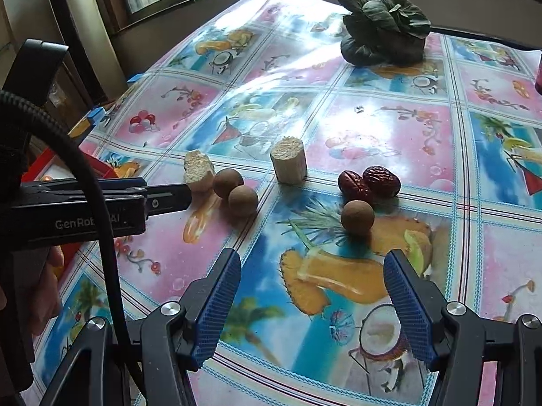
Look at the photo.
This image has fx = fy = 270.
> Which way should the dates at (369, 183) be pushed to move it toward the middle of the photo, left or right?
left
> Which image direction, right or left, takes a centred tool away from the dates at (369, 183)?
left
